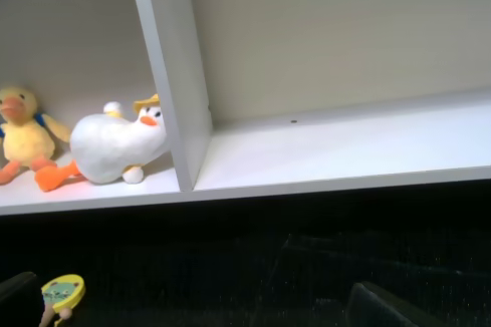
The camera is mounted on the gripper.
To crop away whatever lies beyond the white plush duck at [115, 145], on the side opposite the yellow plush duck at [22, 132], which edge of the image would you trim, right or left?
Right

Which way does the white plush duck at [115, 145] slide in the picture if it's pulled away from the yellow plush duck at [22, 132], right or left?
Right

